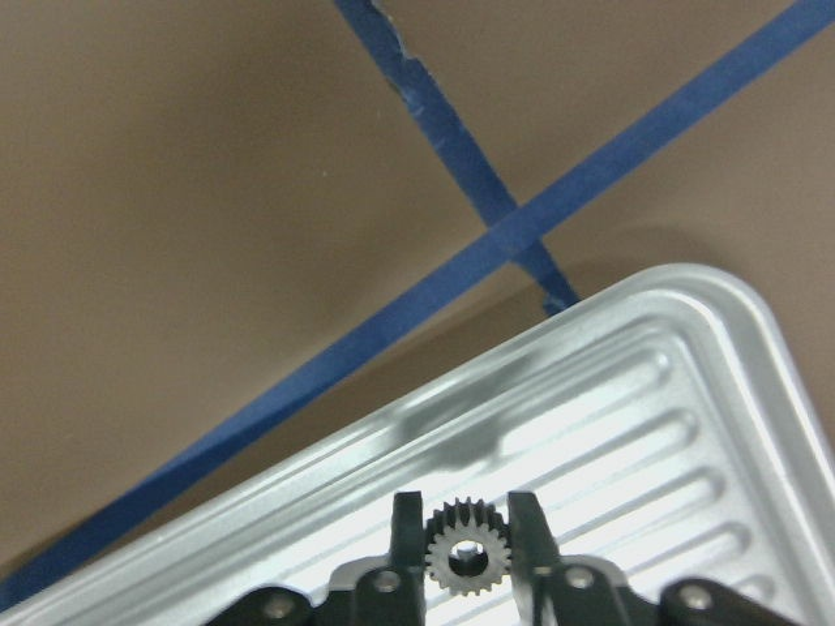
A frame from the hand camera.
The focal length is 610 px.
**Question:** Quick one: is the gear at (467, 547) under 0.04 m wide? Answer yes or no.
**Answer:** yes

